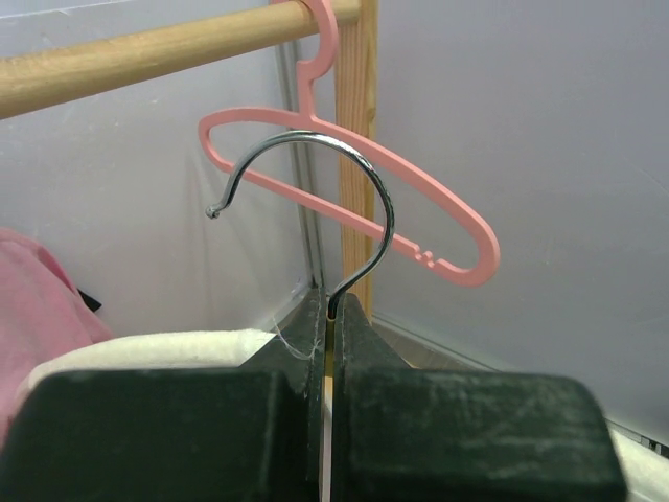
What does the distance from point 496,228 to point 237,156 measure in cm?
41.5

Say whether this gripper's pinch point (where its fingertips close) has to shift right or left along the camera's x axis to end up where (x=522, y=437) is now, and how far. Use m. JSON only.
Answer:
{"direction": "right", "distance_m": 0.017}

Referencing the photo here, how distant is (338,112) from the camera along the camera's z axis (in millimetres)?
448

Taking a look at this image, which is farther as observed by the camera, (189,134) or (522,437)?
(189,134)

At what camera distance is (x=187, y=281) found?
2.124 feet

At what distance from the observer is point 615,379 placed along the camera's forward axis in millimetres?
626

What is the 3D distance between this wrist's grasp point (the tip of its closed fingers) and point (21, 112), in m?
0.209

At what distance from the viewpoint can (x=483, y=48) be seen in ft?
1.631

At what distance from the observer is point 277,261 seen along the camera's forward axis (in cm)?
82.2

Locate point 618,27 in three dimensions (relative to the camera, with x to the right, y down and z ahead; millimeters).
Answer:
(290, -230, 414)

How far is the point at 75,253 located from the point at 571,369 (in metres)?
0.748

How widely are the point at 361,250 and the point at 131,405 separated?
1.704 ft

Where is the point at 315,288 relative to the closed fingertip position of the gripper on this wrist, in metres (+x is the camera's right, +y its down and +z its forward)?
(-0.042, 0.063, 0.789)

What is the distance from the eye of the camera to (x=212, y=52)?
287 millimetres

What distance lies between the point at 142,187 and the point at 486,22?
474 millimetres

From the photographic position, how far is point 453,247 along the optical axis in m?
0.680

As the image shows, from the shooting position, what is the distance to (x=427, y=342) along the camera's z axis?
768 millimetres

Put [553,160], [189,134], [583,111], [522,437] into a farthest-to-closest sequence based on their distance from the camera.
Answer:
[189,134], [553,160], [583,111], [522,437]

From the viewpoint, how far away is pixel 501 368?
29.72 inches

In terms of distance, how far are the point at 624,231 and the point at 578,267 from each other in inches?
3.10

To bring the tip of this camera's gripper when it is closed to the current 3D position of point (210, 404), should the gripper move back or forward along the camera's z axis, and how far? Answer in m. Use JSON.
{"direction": "back", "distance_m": 0.117}

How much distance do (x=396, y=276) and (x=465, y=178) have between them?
0.854ft

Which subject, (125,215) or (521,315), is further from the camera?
(521,315)

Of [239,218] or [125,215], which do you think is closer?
[125,215]

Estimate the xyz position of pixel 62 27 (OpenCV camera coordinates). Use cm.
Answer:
(-27.7, -22.9, 41.2)

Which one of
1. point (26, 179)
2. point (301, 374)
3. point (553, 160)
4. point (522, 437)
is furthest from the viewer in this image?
point (553, 160)

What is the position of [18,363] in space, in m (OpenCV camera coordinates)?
(-0.219, 0.076, 0.280)
